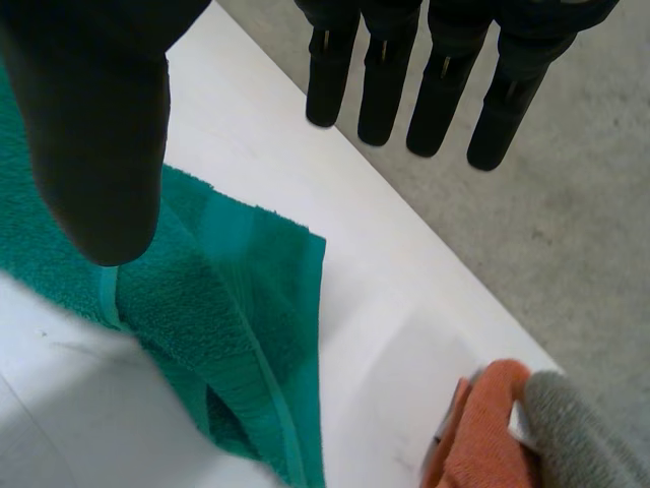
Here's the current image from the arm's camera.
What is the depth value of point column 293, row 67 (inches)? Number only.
25.5

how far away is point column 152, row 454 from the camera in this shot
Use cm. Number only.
18.9

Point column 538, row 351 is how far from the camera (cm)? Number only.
58.8

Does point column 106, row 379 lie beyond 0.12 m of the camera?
Yes.

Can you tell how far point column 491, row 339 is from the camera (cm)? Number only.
50.0

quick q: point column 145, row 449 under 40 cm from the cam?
Yes.

